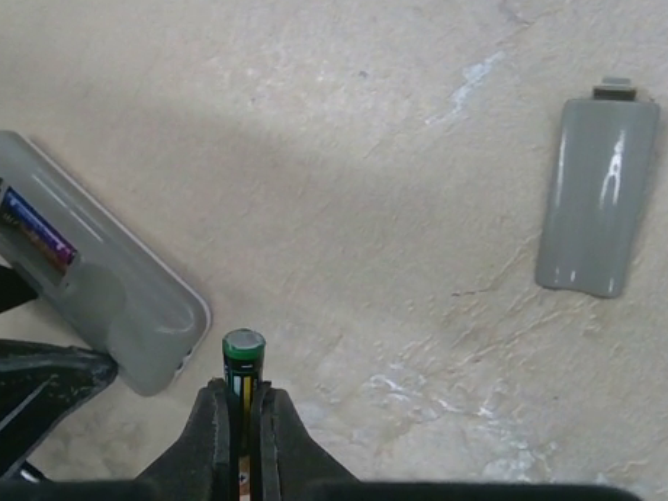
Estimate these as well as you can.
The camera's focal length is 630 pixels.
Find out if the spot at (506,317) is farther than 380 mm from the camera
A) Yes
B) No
B)

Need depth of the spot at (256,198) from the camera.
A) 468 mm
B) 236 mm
B)

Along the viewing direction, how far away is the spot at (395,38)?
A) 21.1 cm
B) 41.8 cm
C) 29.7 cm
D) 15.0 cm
A)

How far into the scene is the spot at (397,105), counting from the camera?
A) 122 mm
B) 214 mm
B)

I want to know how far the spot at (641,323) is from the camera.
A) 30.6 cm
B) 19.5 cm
B)

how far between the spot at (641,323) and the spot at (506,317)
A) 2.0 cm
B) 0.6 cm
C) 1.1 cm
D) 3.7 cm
D)

